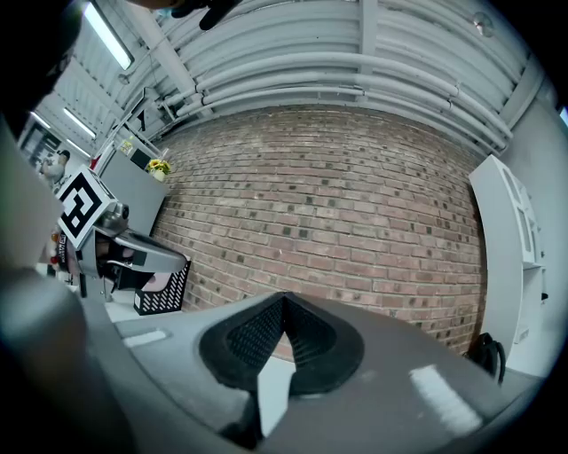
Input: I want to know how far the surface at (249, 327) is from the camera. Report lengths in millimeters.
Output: 64 millimeters
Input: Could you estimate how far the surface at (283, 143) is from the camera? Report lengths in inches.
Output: 33.0 inches
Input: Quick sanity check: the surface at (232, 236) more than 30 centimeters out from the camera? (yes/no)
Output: Yes
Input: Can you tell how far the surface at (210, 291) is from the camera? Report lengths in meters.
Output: 0.605 meters
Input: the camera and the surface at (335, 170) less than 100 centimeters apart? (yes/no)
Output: Yes
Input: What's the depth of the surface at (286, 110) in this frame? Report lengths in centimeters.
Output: 100.4 centimeters
